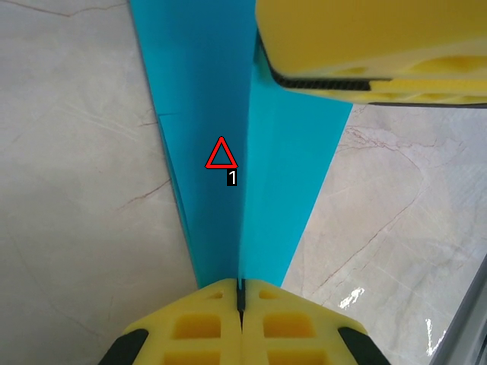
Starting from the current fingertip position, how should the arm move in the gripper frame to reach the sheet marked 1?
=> 0.6 cm left / 4.1 cm up / 1.7 cm forward
